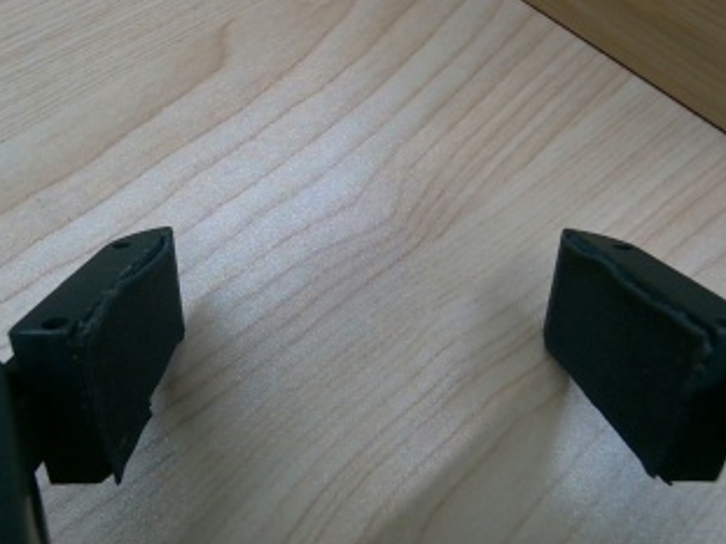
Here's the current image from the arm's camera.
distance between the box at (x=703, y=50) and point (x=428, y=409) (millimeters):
106
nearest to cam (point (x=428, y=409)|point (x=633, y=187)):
point (x=428, y=409)
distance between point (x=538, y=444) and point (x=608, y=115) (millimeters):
85
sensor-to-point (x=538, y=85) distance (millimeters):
134
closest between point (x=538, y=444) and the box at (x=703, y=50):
point (x=538, y=444)
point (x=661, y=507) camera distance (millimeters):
92
